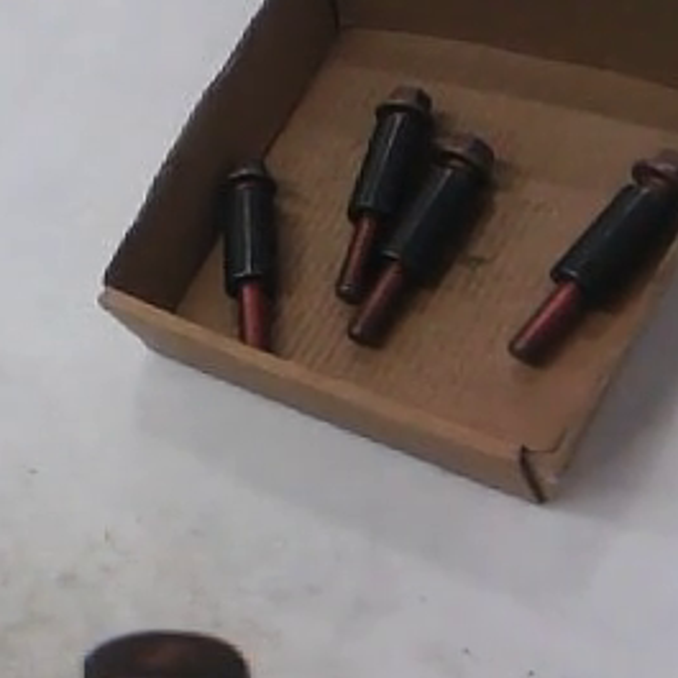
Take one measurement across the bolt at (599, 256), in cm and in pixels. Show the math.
Real span ≈ 2.0 cm
Edge pixels: (578, 239), (630, 281)
Span in the image = √((630 - 578)² + (281 - 239)²) = 67 px
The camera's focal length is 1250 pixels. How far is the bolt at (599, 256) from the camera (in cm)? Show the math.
Depth = focal length · real span / span in the image = 1250 · 2.0 / 67 = 37.3 cm
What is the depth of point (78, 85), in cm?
50.2
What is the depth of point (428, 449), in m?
0.368
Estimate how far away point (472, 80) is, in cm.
42.8
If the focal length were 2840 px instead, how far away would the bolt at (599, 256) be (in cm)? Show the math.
Depth = focal length · real span / span in the image = 2840 · 2.0 / 67 = 84.8 cm
